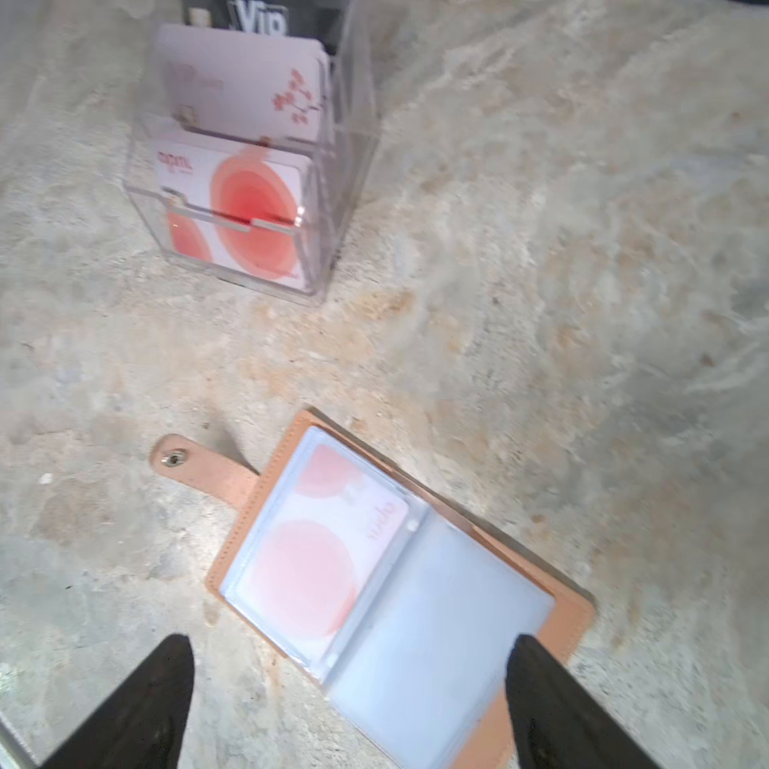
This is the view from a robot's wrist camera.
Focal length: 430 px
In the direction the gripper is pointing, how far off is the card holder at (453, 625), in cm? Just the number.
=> 7.6
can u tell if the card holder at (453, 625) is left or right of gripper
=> right
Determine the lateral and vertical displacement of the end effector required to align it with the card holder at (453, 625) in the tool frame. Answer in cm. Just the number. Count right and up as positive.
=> [5.0, -8.7]
